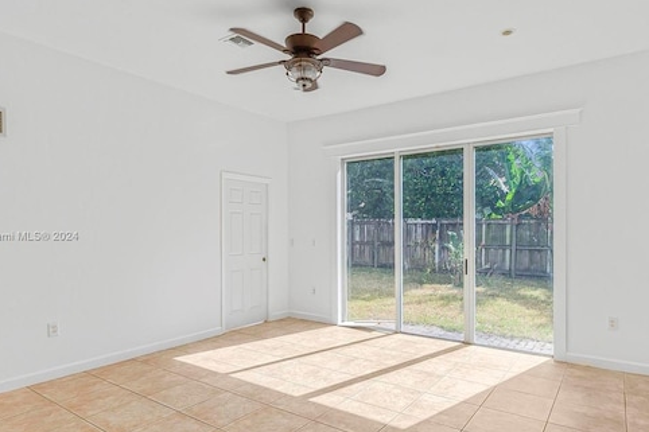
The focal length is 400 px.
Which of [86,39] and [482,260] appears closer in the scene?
[86,39]

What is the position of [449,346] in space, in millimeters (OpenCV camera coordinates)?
(1407, 1476, 4373)

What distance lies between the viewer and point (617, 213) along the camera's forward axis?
3.62m

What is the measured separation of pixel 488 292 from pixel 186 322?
11.5 feet

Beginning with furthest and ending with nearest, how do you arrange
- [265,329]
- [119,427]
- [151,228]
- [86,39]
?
[265,329]
[151,228]
[86,39]
[119,427]

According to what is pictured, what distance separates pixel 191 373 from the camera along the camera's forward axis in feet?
12.1

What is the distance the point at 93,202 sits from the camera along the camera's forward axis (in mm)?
3946

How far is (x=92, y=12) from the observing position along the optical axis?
3.10 m

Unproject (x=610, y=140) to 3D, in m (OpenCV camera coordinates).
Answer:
(2.68, -0.70, 3.68)

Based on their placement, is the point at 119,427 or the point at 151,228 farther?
the point at 151,228

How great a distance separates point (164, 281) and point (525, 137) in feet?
14.0

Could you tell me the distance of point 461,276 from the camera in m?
4.60

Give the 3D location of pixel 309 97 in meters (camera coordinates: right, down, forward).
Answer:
(-0.18, -1.44, 4.96)

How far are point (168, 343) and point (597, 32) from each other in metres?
5.09

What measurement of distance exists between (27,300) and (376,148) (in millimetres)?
4006

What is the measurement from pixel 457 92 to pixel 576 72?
1.18 metres

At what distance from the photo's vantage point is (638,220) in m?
3.52

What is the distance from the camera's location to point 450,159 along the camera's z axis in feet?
15.6

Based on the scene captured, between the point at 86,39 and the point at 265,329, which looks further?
the point at 265,329

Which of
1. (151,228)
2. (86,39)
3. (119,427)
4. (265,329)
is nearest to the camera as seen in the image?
(119,427)

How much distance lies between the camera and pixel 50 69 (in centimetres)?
370

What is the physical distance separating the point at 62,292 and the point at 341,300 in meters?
3.28

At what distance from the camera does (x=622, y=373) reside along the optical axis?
3.49 metres
